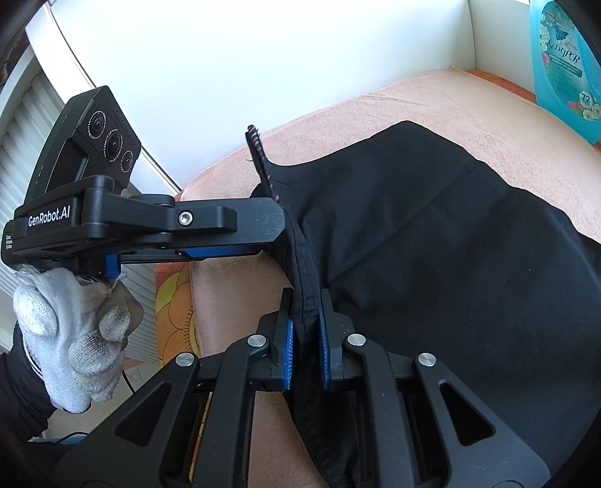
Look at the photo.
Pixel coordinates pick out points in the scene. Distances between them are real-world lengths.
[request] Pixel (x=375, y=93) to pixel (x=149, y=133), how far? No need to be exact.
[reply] 299 millimeters
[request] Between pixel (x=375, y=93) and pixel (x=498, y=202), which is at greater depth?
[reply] Pixel (x=375, y=93)
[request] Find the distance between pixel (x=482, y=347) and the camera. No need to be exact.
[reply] 75 millimeters
